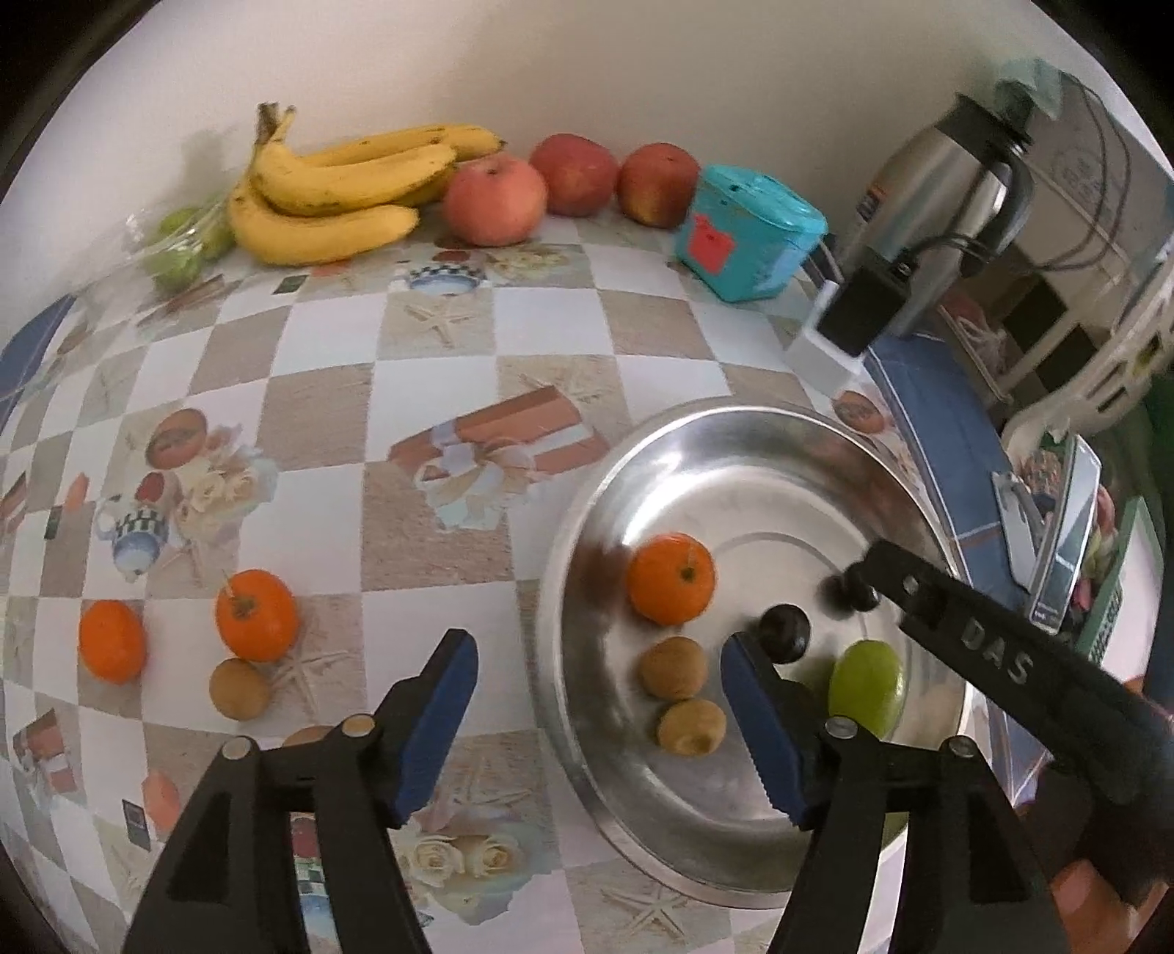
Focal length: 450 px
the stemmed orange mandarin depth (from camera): 16.6 cm
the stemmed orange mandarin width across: 3.5 cm
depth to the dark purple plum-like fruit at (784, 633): 17.4 cm
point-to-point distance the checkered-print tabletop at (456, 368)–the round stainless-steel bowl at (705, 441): 13.1 cm
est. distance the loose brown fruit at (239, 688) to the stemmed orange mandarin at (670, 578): 17.4 cm
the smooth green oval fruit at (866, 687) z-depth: 15.9 cm
